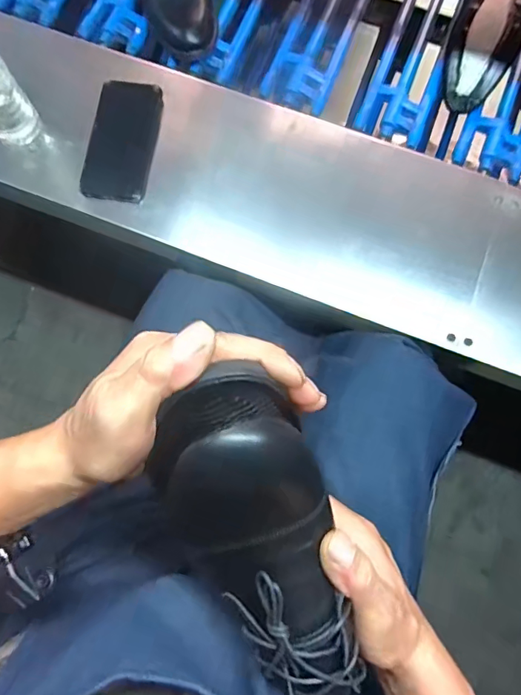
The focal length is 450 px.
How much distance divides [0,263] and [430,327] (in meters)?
1.358

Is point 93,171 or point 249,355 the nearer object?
point 249,355

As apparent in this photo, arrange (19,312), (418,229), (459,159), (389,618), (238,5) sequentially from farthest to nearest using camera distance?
(19,312)
(238,5)
(459,159)
(418,229)
(389,618)

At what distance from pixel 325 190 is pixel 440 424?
0.311 metres

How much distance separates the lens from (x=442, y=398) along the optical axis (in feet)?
1.654

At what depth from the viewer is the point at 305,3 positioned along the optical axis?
70.3 centimetres

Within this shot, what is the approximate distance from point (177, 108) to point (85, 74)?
0.129m

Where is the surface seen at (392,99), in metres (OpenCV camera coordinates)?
(0.187, -0.351, 0.640)

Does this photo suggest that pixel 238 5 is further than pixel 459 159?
Yes

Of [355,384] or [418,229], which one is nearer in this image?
[355,384]

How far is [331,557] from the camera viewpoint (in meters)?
0.243

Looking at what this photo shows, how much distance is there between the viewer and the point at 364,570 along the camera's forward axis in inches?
9.67

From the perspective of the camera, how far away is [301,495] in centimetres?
23.0

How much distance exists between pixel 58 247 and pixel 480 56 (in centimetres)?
120.8

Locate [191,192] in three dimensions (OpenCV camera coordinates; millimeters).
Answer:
(-88, -196, 572)

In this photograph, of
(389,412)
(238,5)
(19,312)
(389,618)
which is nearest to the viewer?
(389,618)

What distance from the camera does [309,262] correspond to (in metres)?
0.566

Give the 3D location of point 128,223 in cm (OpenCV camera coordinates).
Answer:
(-16.7, -15.6, 56.9)

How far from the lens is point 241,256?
571mm

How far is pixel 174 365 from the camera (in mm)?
203

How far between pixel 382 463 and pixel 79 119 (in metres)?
0.589

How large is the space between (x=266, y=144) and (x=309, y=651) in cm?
54.4

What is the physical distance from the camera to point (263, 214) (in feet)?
1.870
